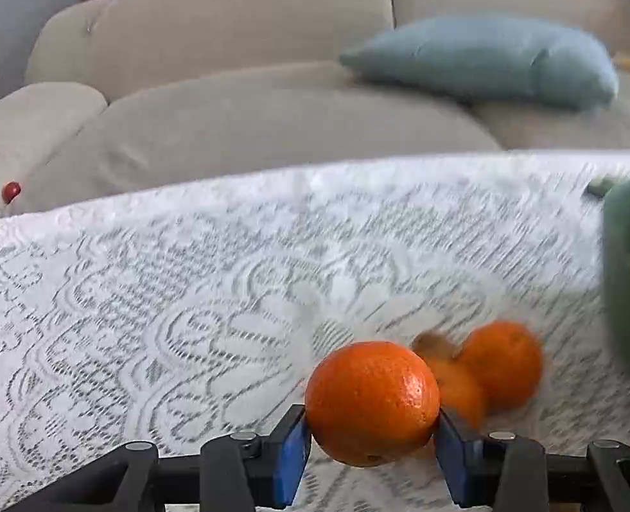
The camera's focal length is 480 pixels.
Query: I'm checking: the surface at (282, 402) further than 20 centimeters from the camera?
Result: yes
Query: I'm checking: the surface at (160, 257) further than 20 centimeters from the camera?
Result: yes
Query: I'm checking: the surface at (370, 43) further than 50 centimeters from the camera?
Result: yes
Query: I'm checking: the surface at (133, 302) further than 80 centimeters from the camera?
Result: no
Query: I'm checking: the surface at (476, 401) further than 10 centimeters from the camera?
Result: yes
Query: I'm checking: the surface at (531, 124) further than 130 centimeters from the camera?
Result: no
